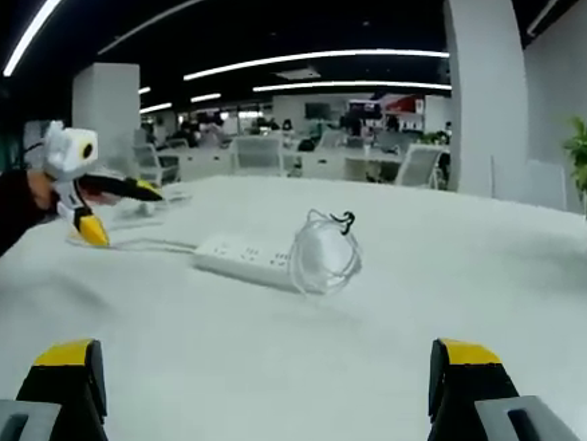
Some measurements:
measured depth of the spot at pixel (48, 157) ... 10.6 in
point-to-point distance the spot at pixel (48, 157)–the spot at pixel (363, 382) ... 17.6 in
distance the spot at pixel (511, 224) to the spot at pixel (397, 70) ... 198.3 in
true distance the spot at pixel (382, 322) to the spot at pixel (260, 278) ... 6.2 in
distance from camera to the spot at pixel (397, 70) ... 177.8 in
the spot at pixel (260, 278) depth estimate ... 13.8 in
